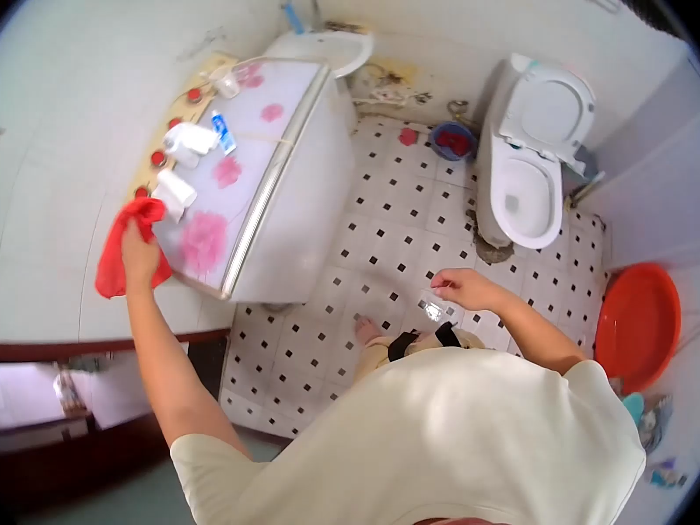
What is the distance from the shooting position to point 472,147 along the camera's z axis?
4.234ft

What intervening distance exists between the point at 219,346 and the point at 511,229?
63.90 inches

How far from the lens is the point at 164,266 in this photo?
0.541 metres

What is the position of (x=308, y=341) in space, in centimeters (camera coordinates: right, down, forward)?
(-21.6, 41.0, 134.5)

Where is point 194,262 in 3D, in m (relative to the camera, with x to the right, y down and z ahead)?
(-0.394, -0.003, 0.599)

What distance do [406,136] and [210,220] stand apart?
121.0 centimetres

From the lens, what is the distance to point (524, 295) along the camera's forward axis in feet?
3.867

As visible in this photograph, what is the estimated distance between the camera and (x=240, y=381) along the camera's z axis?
1.355 metres

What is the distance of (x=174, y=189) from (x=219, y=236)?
213 millimetres

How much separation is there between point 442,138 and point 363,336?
115.6 centimetres

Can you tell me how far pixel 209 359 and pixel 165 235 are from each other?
1070 mm

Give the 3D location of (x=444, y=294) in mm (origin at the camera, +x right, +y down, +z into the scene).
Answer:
(160, 53, 434)

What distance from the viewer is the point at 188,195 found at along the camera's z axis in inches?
23.95

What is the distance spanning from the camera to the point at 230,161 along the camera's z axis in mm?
621

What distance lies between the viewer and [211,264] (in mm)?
600

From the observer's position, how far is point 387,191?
1395mm

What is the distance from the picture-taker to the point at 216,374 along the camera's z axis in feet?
4.518
